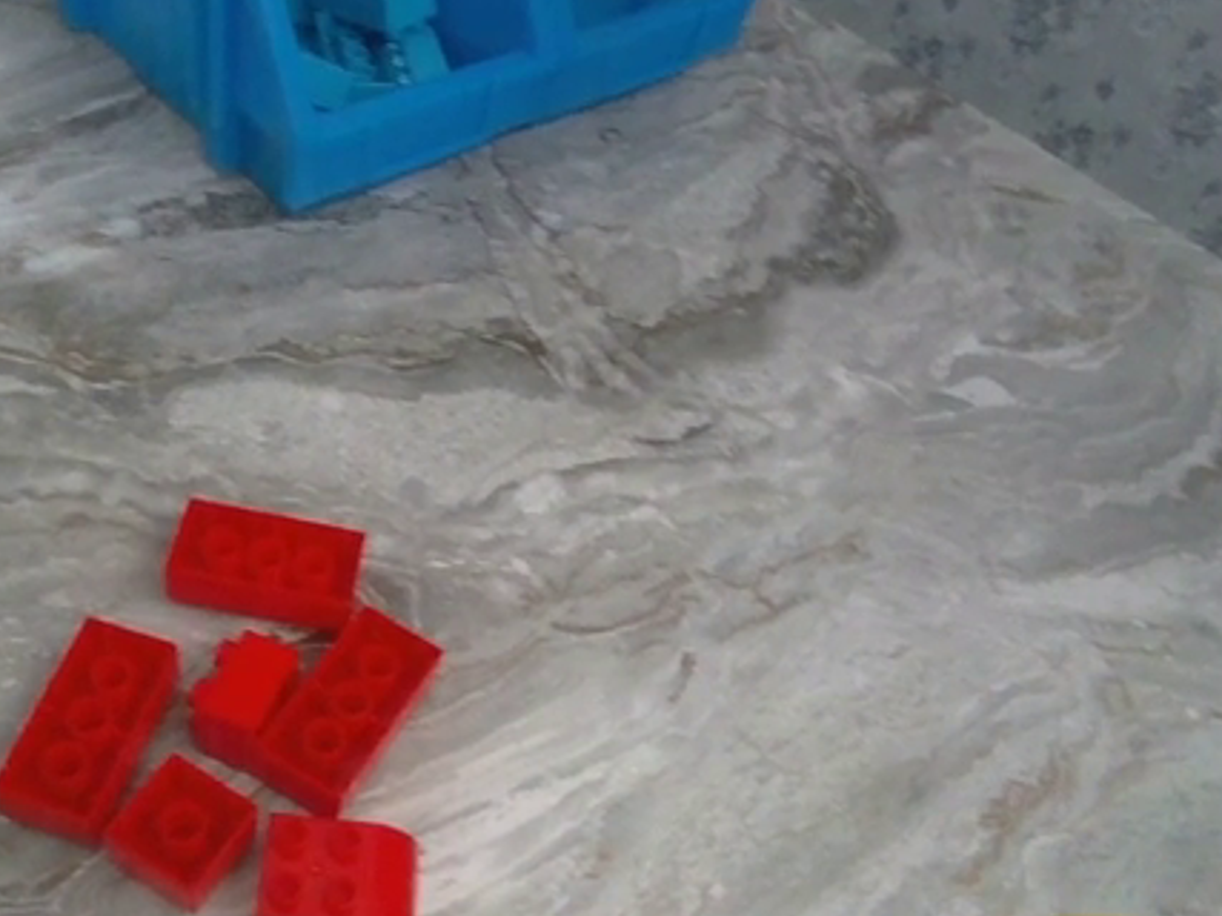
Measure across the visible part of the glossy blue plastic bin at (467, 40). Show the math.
Real size ≈ 33.7 cm
Endpoints: (107, 40), (734, 40)
Size in pixels = 734 - 107 = 627 px
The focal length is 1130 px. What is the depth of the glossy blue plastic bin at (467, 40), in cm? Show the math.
Depth = focal length × real size / size in pixels = 1130 × 33.7 / 627 = 60.7 cm
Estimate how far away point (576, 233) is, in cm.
54.8
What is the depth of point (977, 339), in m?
0.55
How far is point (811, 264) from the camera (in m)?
0.56
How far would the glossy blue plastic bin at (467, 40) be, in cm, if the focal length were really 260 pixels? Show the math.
Depth = focal length × real size / size in pixels = 260 × 33.7 / 627 = 14.0 cm
